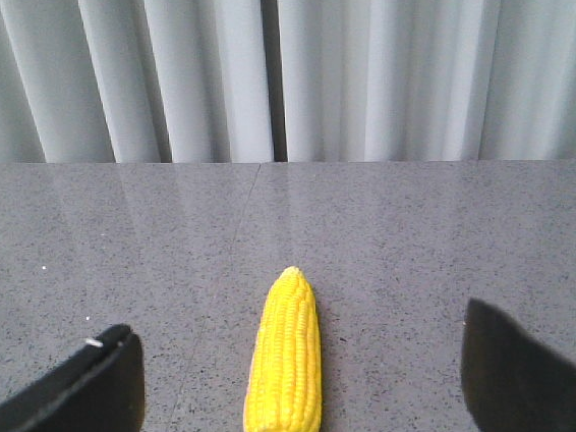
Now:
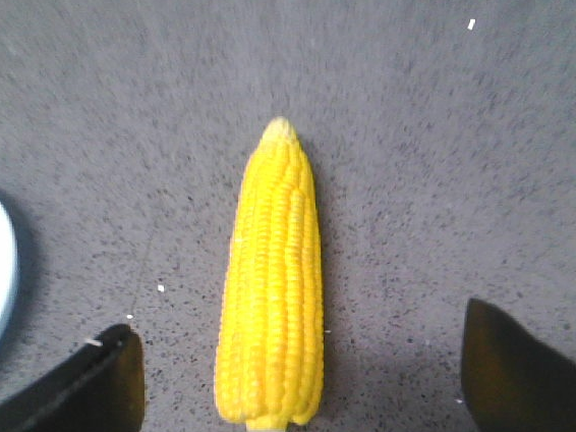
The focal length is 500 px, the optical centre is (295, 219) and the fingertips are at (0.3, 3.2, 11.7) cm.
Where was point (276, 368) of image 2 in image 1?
[288, 395]
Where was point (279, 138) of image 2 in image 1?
[292, 274]
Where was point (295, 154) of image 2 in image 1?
[303, 283]
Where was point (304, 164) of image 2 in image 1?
[309, 289]
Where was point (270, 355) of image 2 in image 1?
[284, 388]
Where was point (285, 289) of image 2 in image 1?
[295, 352]
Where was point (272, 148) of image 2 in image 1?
[287, 278]
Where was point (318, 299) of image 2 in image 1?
[318, 365]
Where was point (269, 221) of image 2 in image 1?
[284, 315]
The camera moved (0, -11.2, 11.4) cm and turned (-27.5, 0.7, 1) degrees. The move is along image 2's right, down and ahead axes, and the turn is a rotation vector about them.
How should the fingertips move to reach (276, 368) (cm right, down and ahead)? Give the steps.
In image 1: (288, 395)
Lens distortion: small
With the camera's turn undone = (288, 395) rotated by (27.5, -0.7, -1) degrees = (283, 148)
Parallax in y = 148 − 368 = -220 px
Pixels from centre = 148 − 219 = -71 px
Depth = (focal length × move down − pixels from centre × move ahead) / parallax = (500 × (-11.2) − (-71) × 11.4) / (-220) = (-5600 − (-809.4)) / (-220) = -4790.6 / (-220) = 21.8 cm
Right of the camera = (x − centre x) × depth / focal length = (276 − 295) × 21.8 / 500 = -0.8 cm
Down from the camera = (y − centre y) × depth / focal length = (368 − 219) × 21.8 / 500 = 6.5 cm
Offset = (right, down, depth) − fingertips = (-0.8, 6.5, 21.8) − (0.3, 3.2, 11.7) = (-1.1, 3.3, 10.1) cm
Between the fingers? no
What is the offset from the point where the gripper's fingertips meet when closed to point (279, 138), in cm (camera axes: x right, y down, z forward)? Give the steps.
In image 1: (292, 274)
Lens distortion: small
With the camera's turn undone = (292, 274) rotated by (27.5, -0.7, -1) degrees = (284, 25)
Parallax in y = 25 − 138 = -113 px
Pixels from centre = 25 − 219 = -194 px
Depth = (focal length × move down − pixels from centre × move ahead) / parallax = (500 × (-11.2) − (-194) × 11.4) / (-113) = (-5600 − (-2211.6)) / (-113) = -3388.4 / (-113) = 30.0 cm
Right of the camera = (x − centre x) × depth / focal length = (279 − 295) × 30.0 / 500 = -1.0 cm
Down from the camera = (y − centre y) × depth / focal length = (138 − 219) × 30.0 / 500 = -4.9 cm
Offset = (right, down, depth) − fingertips = (-1.0, -4.9, 30.0) − (0.3, 3.2, 11.7) = (-1.3, -8.1, 18.3) cm
Between the fingers? no
